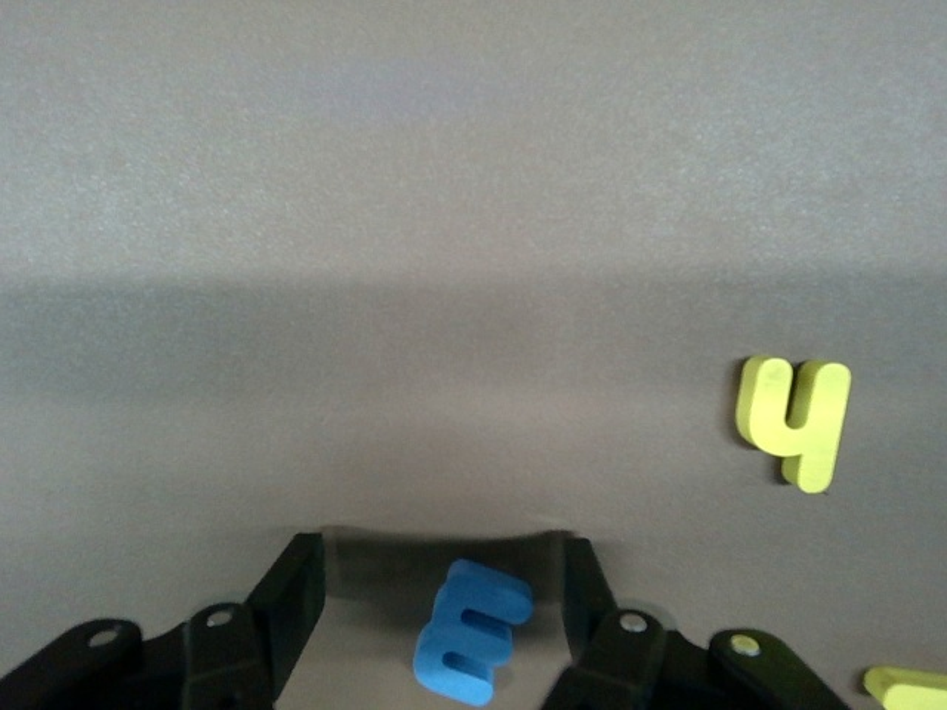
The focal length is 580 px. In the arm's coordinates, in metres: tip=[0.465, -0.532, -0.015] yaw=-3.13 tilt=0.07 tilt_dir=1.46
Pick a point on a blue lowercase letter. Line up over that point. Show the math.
Blue lowercase letter: pixel (471, 630)
Spot straight below the gripper: (442, 578)
Error right in the picture ≈ 0.009 m
Error up in the picture ≈ -0.006 m
Picture right, in the arm's axes = (cos(yaw), sin(yaw)) = (cos(-3.13), sin(-3.13)) = (-1.000, -0.012)
Picture up, in the arm's axes = (-sin(yaw), cos(yaw)) = (0.012, -1.000)
Move = error right × picture right + error up × picture up = 0.009 × (-1.000, -0.012) + (-0.006) × (0.012, -1.000) = (-0.009, 0.006) m
Target = tip + move = (0.465, -0.532) + (-0.009, 0.006) = (0.456, -0.526) m
Distance to move = √((-0.009)² + 0.006²) = 0.011 m
Lined up already (within 0.02 m)? 0.011 < 0.02, so yes
